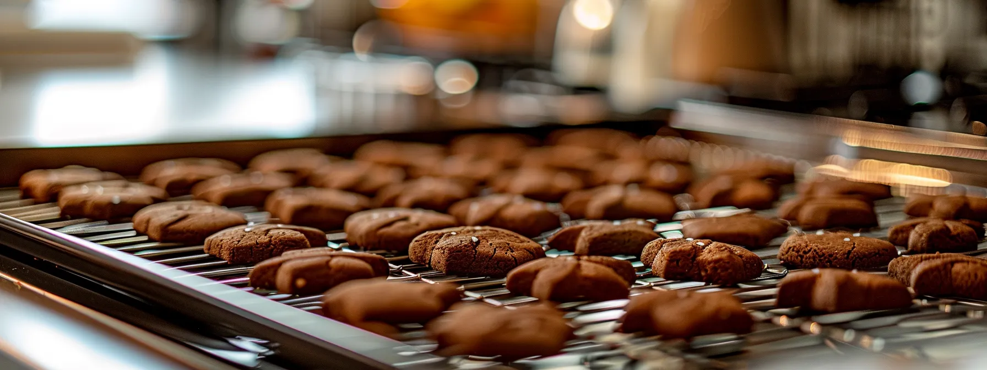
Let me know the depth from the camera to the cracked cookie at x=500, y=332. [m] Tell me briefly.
Approximately 0.473 m.
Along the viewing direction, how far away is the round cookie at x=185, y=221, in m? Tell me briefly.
Approximately 0.646 m.
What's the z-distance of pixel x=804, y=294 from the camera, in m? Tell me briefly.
Roughly 0.529 m.
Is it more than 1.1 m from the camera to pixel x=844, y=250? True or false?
false
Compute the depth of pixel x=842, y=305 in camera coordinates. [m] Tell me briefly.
Close to 0.521 m.
